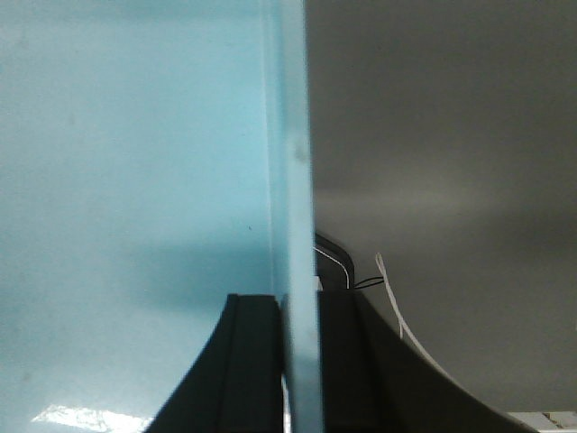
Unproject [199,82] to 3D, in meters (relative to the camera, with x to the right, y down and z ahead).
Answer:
(-0.032, -0.043, 0.161)

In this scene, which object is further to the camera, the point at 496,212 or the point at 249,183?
the point at 496,212

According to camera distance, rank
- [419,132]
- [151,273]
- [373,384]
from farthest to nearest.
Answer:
1. [419,132]
2. [151,273]
3. [373,384]

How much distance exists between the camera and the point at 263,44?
187mm

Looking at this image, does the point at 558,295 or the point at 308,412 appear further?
the point at 558,295

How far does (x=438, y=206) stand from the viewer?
100.2 centimetres

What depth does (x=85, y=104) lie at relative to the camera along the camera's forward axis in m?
0.159

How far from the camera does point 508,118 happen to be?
41.02 inches

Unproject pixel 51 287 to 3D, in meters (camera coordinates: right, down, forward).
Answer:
(-0.086, 0.031, 0.165)

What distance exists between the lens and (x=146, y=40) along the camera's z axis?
0.162m

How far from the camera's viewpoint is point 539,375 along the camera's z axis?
112.6cm

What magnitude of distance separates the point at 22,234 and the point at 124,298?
1.78 inches

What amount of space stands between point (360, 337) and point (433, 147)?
3.205 ft

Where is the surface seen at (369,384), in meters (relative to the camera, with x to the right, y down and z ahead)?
(0.015, 0.033, 0.081)

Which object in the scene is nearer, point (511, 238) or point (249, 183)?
point (249, 183)

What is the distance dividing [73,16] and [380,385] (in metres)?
0.163

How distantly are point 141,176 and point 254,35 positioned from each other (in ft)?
0.238

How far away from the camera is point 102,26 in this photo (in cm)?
16.0

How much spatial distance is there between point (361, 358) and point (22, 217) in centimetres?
13.7

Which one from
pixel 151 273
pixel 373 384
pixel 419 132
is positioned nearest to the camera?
pixel 373 384

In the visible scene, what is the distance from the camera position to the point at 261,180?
182mm

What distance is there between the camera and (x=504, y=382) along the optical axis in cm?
110.7

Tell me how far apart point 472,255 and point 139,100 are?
3.188 ft
